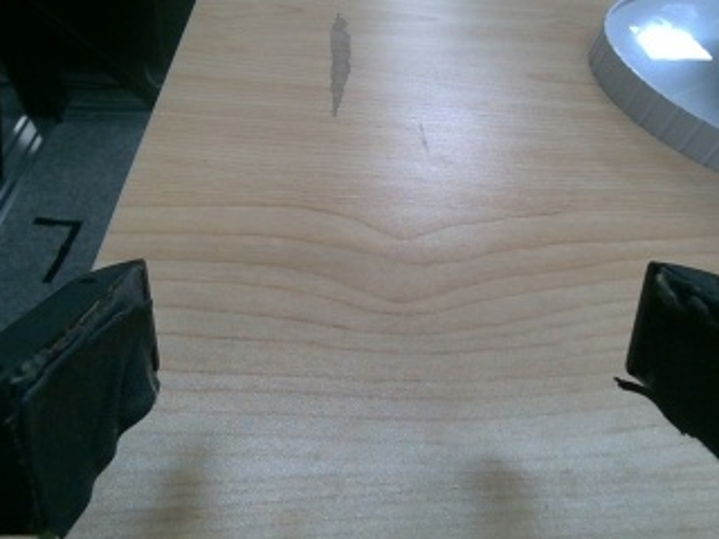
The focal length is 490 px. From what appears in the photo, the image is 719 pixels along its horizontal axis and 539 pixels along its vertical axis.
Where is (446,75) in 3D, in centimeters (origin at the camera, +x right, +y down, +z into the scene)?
(4.0, -9.1, 22.8)

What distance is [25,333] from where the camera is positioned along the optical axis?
6.3 centimetres

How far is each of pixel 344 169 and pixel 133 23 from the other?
1.329 m

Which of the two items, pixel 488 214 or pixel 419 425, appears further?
pixel 488 214

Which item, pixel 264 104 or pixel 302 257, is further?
pixel 264 104

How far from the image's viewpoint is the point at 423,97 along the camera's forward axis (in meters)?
0.214

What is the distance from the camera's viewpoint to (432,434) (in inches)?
4.68

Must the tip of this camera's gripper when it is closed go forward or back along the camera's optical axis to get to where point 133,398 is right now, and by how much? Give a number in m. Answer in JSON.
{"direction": "back", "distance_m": 0.032}

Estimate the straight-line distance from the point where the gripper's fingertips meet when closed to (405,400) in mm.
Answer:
34

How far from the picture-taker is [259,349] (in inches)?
5.04

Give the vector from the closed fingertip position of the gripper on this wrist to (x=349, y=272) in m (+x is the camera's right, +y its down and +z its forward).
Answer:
(-0.009, -0.001, 0.036)

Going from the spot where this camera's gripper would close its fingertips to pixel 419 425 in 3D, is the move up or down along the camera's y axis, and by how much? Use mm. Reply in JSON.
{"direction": "down", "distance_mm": 36}

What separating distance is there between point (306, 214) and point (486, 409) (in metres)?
0.082

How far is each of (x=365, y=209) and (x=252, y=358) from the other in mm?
66

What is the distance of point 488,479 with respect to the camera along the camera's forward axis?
11.3 centimetres

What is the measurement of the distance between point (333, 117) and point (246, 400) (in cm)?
12.4

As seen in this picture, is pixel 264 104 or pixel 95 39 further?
pixel 95 39

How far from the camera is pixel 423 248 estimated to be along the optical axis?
15.7cm

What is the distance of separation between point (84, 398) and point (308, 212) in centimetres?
10.5

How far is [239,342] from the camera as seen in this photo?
129mm

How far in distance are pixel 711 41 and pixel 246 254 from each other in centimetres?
25.7

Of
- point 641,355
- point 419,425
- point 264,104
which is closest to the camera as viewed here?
point 641,355

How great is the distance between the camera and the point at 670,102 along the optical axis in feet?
0.672

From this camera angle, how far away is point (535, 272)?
15.6cm

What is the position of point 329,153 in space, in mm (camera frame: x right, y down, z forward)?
(-11, -43, 182)

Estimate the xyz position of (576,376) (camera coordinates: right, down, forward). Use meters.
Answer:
(0.059, 0.029, 0.134)

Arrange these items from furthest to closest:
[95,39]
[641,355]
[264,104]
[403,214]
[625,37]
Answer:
1. [95,39]
2. [625,37]
3. [264,104]
4. [403,214]
5. [641,355]
